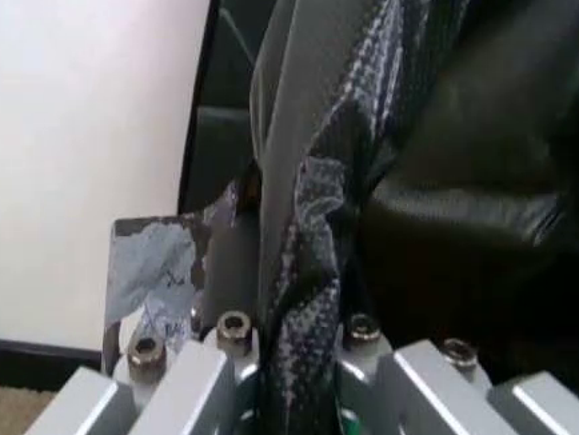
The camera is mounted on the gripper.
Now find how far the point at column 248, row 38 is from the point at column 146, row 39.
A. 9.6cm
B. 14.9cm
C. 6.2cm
A
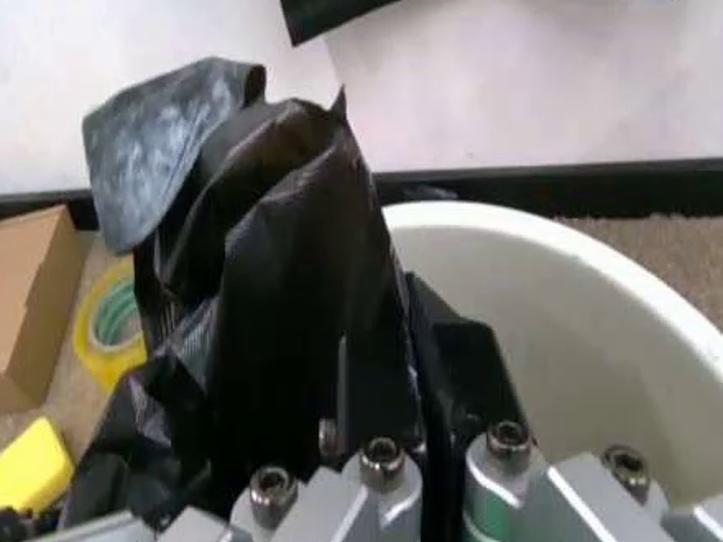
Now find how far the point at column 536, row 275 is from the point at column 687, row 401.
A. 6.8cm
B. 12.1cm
A
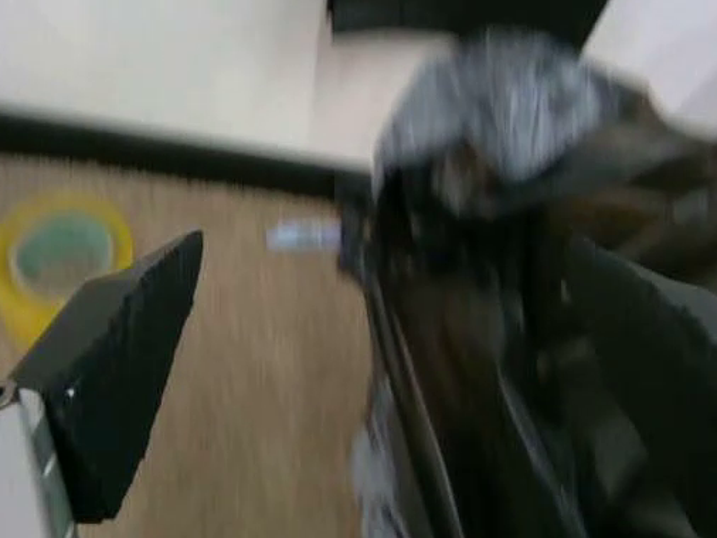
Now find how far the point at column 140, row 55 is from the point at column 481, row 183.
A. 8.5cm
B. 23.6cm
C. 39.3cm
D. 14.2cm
C
